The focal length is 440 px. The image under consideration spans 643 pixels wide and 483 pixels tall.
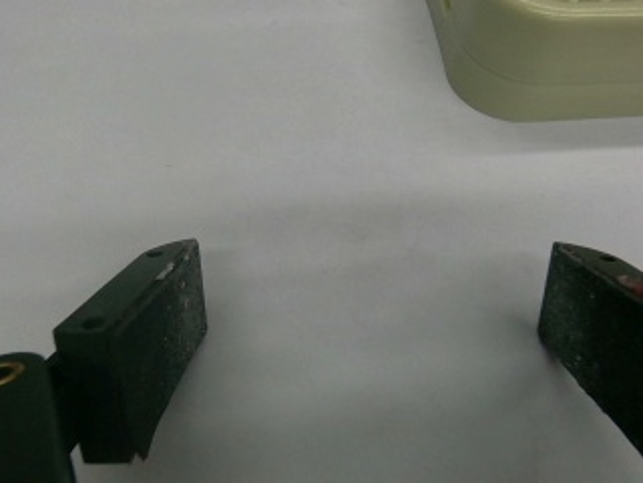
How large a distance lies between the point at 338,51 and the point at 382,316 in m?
0.093

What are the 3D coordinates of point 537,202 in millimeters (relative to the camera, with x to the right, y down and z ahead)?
(59, -11, 117)

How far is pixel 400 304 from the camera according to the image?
0.105m

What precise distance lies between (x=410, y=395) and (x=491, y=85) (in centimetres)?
8.9

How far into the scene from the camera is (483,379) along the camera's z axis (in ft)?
0.316

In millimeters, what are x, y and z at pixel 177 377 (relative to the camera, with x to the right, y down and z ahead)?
(-26, 25, 79)

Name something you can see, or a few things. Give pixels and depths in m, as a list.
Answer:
- cream soap dish (597, 61): 0.113 m

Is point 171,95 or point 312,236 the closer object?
point 312,236

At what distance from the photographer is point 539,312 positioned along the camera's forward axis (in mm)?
101

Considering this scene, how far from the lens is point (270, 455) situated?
0.091 m

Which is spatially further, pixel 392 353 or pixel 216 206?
pixel 216 206

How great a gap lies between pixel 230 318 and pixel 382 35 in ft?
0.360

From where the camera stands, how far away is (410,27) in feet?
0.497

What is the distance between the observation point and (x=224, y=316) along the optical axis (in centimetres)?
10.1

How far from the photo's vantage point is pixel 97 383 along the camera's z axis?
6.1cm

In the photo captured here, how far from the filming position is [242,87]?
140 millimetres

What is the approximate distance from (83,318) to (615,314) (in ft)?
0.270

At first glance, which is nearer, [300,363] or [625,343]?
[625,343]
